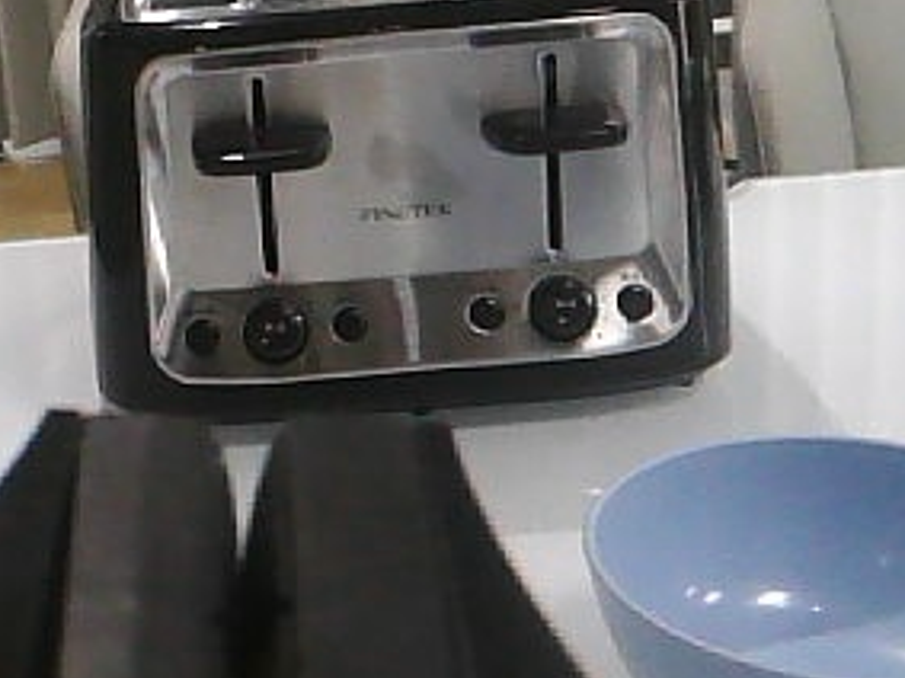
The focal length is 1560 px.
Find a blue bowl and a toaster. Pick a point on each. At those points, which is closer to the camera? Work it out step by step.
Blue bowl: pixel (861, 618), depth ≈ 46.7 cm
Toaster: pixel (407, 171), depth ≈ 62.6 cm
Compare the depths: 46.7 < 62.6
Closer: blue bowl
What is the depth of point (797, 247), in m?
0.829
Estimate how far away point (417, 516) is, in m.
0.102
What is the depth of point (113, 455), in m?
0.108
